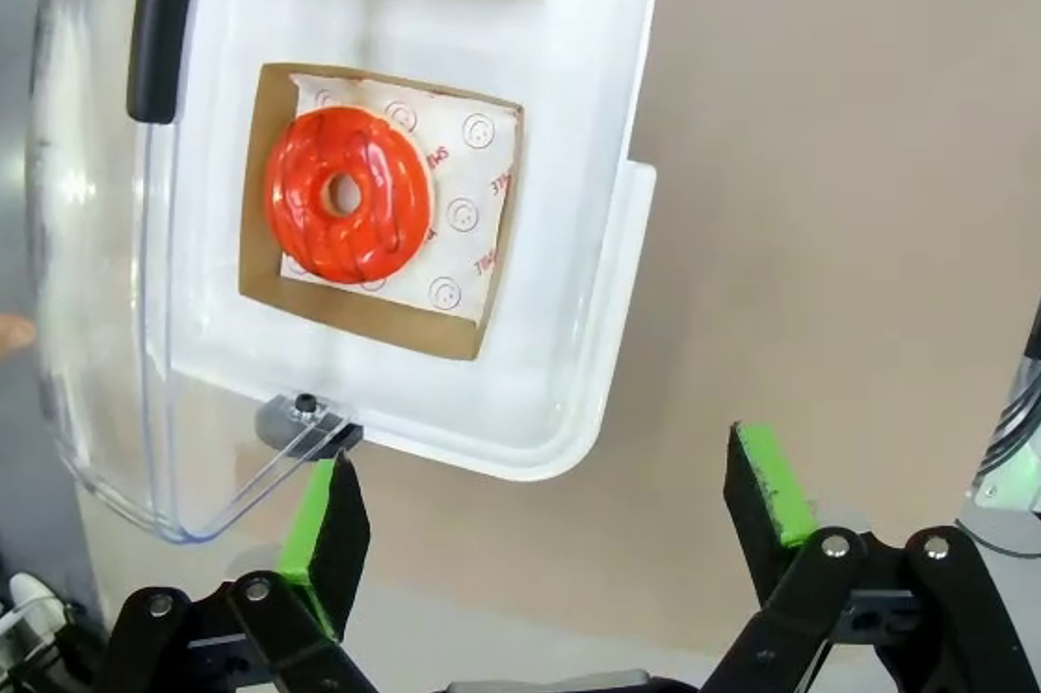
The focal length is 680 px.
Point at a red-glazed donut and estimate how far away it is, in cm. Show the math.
Location: (361, 246)
Edges: (348, 108), (348, 283)
Size in the image = 283 - 108 = 175 px
Real size ~ 8.8 cm
Distance from the camera = focal length * real size / size in the image = 680 * 8.8 / 175 = 34.2 cm
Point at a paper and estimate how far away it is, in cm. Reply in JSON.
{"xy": [465, 138], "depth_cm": 33.8}
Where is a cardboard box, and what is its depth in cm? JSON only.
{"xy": [432, 333], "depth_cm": 35.2}
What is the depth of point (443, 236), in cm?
35.3
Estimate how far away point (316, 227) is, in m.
0.337
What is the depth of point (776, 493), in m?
0.109
